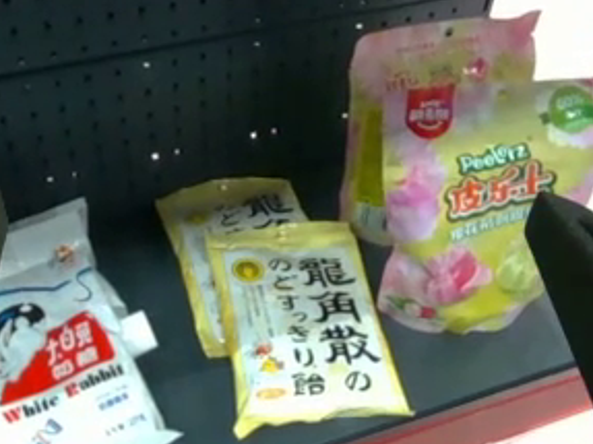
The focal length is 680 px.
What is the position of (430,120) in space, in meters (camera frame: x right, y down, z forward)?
(0.093, -0.071, 0.494)

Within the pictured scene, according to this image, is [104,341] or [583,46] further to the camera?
[583,46]

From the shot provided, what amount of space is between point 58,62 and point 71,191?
0.126 meters

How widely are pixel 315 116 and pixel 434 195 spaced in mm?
207

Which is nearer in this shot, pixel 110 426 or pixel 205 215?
pixel 110 426

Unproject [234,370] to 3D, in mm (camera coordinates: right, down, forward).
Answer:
(-48, 114, 515)

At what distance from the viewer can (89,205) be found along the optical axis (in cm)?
62.1

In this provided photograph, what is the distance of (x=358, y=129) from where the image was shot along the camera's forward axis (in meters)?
0.555

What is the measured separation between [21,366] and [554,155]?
41.0 centimetres

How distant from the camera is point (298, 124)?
26.43 inches

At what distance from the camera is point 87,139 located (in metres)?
0.579

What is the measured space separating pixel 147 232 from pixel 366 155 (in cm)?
21.2

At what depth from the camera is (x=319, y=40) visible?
0.623 meters

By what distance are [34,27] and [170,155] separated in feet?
0.572

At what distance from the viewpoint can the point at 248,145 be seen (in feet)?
2.167

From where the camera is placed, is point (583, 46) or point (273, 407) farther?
point (583, 46)

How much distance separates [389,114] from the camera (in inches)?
19.23

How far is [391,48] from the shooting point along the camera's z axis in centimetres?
52.8

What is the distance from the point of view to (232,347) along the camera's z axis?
0.523 meters

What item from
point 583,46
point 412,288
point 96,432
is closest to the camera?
point 96,432

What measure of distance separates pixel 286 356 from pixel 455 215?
0.535 feet

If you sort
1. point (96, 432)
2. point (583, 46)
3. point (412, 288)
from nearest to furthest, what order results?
1. point (96, 432)
2. point (412, 288)
3. point (583, 46)

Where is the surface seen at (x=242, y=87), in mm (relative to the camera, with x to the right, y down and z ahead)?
(-50, -121, 616)
